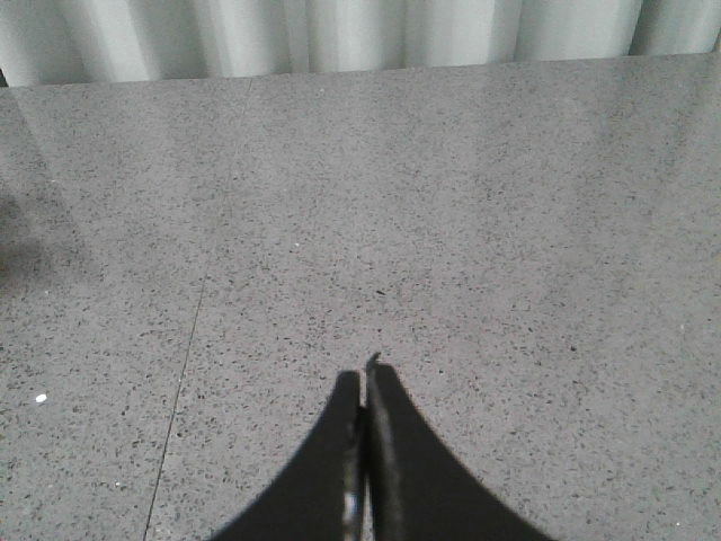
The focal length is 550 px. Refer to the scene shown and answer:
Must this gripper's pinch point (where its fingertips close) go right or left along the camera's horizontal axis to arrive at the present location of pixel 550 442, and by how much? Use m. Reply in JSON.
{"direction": "right", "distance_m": 0.099}

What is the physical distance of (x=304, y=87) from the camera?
613 mm

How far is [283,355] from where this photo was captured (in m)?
0.341

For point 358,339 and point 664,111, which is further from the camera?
point 664,111

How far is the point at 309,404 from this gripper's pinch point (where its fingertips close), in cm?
20.8

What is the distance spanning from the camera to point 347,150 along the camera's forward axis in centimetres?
51.6

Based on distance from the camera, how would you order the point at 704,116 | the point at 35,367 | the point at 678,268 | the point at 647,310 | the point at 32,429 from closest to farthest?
1. the point at 32,429
2. the point at 35,367
3. the point at 647,310
4. the point at 678,268
5. the point at 704,116

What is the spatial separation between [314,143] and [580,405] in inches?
13.00

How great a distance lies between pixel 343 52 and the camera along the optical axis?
0.631 meters

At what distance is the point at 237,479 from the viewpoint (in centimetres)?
28.5

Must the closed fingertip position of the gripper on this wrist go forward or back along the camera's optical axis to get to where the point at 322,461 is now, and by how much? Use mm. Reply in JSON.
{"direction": "back", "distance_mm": 38}

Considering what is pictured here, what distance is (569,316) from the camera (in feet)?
1.181

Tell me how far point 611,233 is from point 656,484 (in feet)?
0.645

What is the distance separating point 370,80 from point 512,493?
0.470 meters

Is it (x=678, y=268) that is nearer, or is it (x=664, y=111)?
(x=678, y=268)

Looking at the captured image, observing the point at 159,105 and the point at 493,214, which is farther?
the point at 159,105

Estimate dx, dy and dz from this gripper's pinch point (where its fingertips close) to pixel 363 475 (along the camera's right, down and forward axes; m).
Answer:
(-0.002, 0.001, -0.031)

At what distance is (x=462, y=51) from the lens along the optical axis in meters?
0.639

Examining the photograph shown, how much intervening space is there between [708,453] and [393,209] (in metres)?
0.261

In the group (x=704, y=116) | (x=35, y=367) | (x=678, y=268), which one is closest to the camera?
(x=35, y=367)

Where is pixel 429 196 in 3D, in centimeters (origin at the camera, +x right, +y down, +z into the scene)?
(6.0, -5.0, 46.0)

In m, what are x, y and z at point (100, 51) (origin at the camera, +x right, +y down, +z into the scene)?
(-0.283, -0.228, 0.619)

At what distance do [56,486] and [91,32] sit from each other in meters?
0.501

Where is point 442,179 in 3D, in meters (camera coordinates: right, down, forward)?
(0.073, -0.067, 0.477)

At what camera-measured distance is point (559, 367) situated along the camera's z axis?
0.330 m

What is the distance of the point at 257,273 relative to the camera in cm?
39.6

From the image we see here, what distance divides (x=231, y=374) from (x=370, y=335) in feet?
0.289
